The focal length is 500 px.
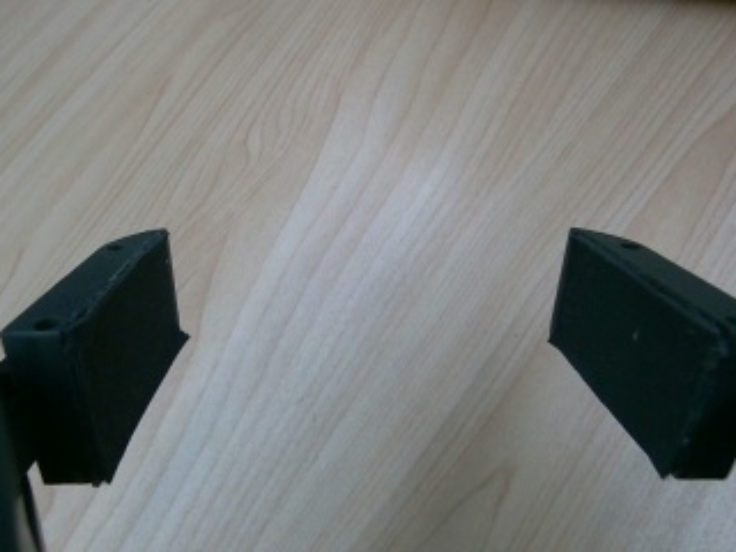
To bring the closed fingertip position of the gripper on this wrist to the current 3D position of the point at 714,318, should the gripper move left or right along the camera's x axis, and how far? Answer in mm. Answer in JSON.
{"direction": "right", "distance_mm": 50}

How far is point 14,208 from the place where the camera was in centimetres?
24.4

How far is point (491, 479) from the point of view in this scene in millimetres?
147

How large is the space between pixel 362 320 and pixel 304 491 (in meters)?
0.06

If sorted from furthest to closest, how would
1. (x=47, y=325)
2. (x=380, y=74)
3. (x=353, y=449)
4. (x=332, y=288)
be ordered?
(x=380, y=74), (x=332, y=288), (x=353, y=449), (x=47, y=325)

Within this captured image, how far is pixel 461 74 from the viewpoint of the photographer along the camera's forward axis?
20.6 cm

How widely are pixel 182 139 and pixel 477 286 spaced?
15.5 centimetres

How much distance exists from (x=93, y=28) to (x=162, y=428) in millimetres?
252

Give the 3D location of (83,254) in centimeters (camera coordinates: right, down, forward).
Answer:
(-13.0, -1.0, 21.9)

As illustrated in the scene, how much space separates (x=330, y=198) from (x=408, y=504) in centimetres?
11.4

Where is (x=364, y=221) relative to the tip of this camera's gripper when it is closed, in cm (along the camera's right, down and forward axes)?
(0.1, -1.6, 8.3)

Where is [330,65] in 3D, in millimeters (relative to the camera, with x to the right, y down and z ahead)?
(-18, -96, 227)

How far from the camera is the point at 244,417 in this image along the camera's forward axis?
0.17 m

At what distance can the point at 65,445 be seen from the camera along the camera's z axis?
0.228 feet

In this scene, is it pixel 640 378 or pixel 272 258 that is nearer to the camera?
pixel 640 378

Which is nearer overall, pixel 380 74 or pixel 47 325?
pixel 47 325

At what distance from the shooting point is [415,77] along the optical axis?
0.21m

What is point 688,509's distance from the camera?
0.440 ft

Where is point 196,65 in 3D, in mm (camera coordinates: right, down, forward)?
(-89, -109, 251)

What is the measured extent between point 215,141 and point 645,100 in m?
0.17

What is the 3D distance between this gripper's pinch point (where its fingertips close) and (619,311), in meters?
0.05

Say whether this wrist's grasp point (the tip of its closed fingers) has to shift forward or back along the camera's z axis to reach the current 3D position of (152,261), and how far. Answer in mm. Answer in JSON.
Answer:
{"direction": "back", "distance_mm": 18}

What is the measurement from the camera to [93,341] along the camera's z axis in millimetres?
70

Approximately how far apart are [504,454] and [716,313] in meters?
0.09

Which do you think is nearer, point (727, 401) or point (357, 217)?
point (727, 401)

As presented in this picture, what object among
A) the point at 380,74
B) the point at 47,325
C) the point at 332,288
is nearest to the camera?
the point at 47,325

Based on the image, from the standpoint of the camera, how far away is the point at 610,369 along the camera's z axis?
0.295 feet
